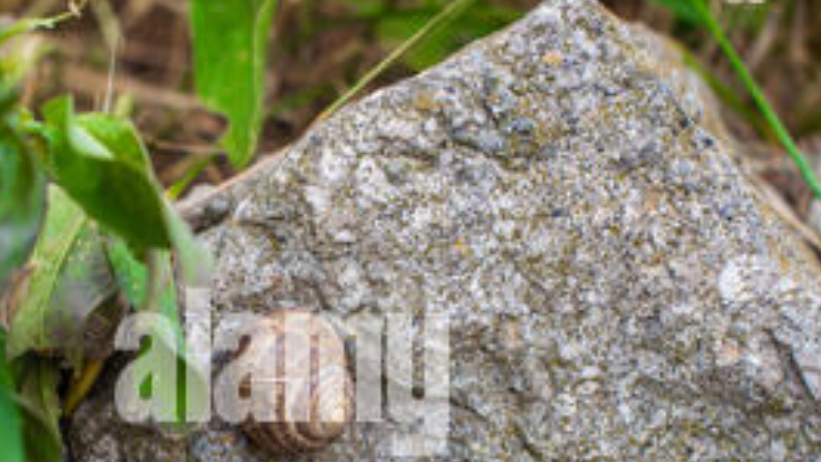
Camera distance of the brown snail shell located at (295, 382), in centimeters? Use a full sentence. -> The brown snail shell located at (295, 382) appears at a camera distance of 36.2 centimeters.
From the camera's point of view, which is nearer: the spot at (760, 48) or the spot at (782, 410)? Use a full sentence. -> When the spot at (760, 48) and the spot at (782, 410) are compared by distance to the camera, the closer is the spot at (782, 410).
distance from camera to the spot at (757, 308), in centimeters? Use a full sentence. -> The distance between the lens and the spot at (757, 308) is 38.2 centimeters.
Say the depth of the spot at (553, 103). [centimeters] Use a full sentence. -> In this image, the depth of the spot at (553, 103) is roughly 38.8 centimeters.
